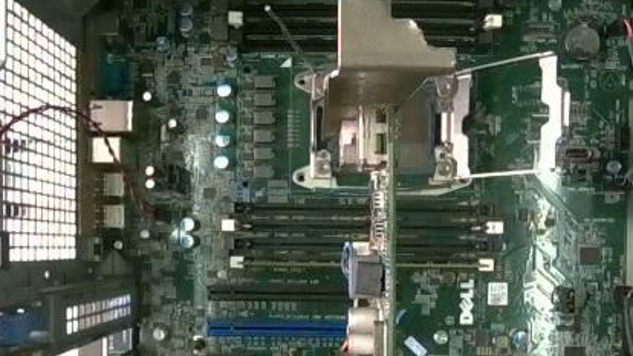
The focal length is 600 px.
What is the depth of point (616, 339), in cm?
34.8
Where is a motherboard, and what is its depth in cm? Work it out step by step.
Pixel: (459, 203)
Edges: (97, 226), (624, 234)
Span in the image = √((624 - 97)² + (234 - 226)²) = 527 px
Real span ≈ 30.2 cm
Distance from the camera = focal length · real span / span in the image = 600 · 30.2 / 527 = 34.4 cm
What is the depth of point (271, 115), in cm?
34.4
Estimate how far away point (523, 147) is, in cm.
34.7
